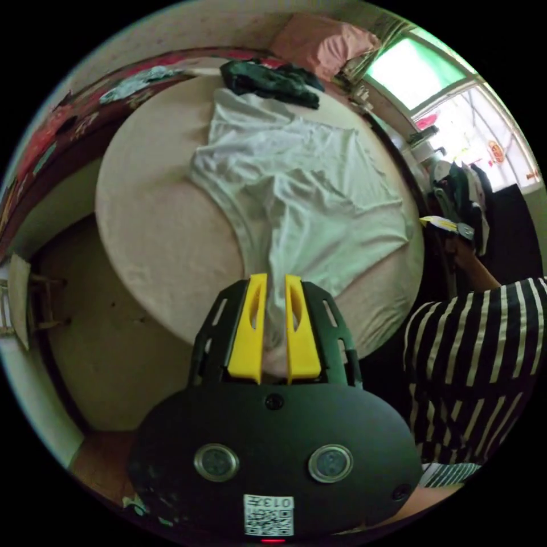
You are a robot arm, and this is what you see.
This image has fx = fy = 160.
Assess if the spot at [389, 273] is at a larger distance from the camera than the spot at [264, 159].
Yes.
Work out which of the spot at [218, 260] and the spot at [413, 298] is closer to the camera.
spot at [218, 260]
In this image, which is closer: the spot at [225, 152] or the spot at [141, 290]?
spot at [141, 290]
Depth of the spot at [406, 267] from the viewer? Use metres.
0.377
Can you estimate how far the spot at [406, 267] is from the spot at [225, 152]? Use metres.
0.522
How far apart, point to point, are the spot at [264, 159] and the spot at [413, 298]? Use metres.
0.541
